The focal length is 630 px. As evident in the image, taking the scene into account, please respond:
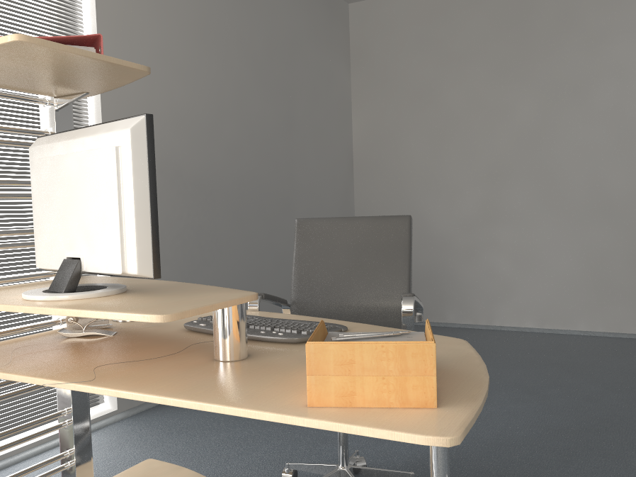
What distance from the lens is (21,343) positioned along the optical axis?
1.75 meters

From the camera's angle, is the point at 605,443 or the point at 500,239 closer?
the point at 605,443

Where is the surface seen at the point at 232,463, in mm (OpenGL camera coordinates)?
(-368, -971, -2683)

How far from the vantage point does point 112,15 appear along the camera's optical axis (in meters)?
3.33

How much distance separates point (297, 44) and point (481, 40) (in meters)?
1.58

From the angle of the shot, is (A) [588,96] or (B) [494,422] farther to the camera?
(A) [588,96]

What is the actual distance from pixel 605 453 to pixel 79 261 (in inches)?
91.0

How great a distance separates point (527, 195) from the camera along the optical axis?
5.26 m

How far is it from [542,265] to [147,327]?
160 inches

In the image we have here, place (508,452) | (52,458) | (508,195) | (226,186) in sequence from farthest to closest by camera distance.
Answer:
(508,195) → (226,186) → (508,452) → (52,458)

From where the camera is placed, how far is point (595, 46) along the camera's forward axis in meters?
4.97

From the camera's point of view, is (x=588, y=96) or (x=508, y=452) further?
(x=588, y=96)

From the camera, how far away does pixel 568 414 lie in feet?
10.5

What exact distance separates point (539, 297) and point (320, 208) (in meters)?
1.98

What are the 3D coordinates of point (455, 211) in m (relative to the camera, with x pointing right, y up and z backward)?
(1.21, 0.24, -5.55)

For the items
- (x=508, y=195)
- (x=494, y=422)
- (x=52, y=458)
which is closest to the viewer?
(x=52, y=458)

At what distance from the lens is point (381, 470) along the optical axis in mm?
2336

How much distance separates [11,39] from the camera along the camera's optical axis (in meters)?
1.34

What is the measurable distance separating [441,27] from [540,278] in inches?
91.3

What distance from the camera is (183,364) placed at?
1.44 meters

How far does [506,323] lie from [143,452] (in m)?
3.52

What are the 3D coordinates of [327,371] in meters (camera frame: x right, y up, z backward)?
(0.02, -0.23, -1.10)

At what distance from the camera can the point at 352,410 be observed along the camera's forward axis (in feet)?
3.53
